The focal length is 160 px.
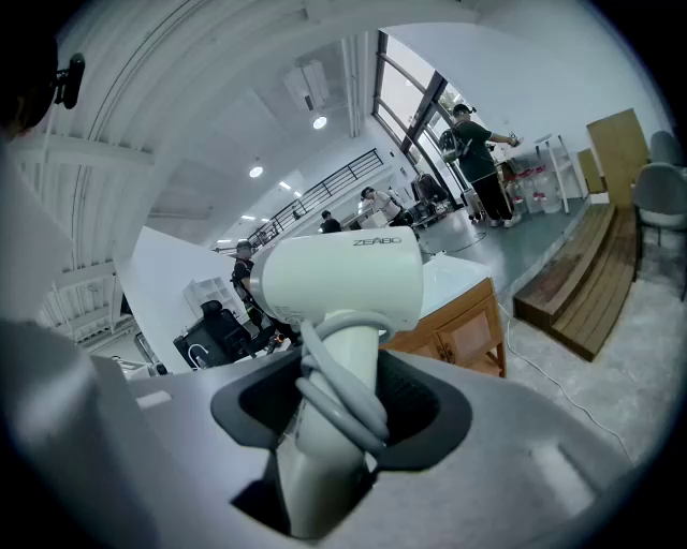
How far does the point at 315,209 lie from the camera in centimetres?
614.7

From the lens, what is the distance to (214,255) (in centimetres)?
368.8

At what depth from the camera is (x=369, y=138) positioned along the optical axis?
17.639 ft

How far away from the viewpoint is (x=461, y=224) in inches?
101.28

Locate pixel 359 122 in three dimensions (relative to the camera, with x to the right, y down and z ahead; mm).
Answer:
(705, -5517, 4781)

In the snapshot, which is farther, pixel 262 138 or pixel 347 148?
pixel 347 148

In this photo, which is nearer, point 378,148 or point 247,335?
point 247,335

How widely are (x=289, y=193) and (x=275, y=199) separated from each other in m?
0.726

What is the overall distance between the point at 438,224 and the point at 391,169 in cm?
342.0

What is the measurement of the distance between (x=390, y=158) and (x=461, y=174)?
9.910 feet

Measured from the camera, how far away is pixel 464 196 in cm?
222.9

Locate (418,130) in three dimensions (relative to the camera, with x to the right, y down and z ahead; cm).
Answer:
(199.0, -358.6, 312.7)

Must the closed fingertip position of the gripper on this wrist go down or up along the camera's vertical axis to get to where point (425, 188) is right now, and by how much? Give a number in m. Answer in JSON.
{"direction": "up", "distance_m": 2.382}

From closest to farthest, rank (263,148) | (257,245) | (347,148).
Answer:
(263,148)
(347,148)
(257,245)

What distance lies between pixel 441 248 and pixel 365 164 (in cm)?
530.3

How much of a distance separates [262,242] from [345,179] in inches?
179.68

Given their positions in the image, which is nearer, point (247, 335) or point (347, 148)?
point (247, 335)

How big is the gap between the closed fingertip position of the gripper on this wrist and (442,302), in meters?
0.561

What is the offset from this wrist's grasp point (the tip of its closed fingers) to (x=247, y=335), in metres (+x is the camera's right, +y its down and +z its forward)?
(-1.251, 0.828, 1.832)

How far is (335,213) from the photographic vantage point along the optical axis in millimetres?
6252

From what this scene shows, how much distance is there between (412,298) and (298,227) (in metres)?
6.790

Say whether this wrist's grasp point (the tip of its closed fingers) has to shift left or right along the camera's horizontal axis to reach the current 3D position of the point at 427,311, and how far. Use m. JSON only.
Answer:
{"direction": "right", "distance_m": 0.327}

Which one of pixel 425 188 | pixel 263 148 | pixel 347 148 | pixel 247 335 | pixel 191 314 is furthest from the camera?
pixel 347 148

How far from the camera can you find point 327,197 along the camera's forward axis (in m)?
6.112

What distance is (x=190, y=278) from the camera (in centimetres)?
261.1

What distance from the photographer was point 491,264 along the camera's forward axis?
1151 mm

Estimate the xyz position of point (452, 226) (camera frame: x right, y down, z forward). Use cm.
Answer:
(225.0, -87.5, 281.2)
